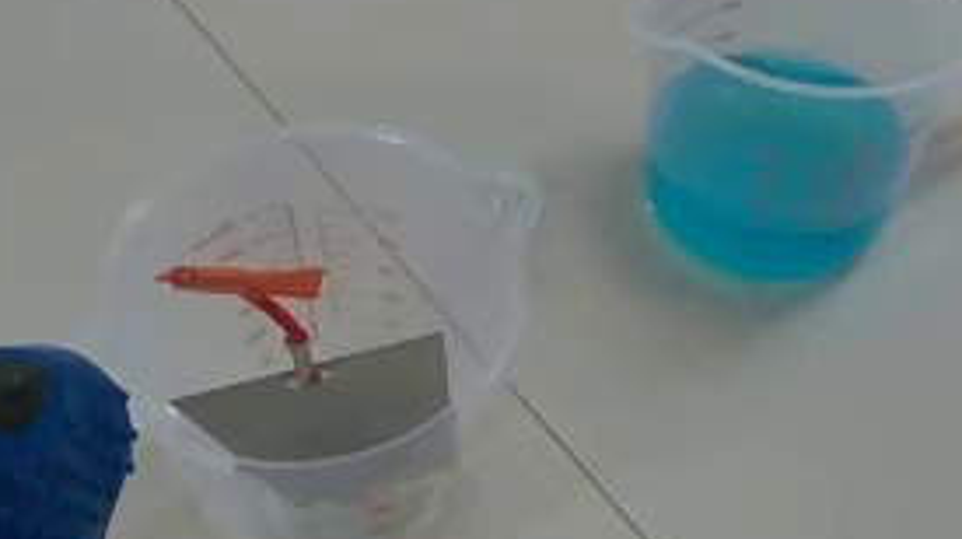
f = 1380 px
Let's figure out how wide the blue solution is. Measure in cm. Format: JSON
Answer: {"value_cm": 7.1}
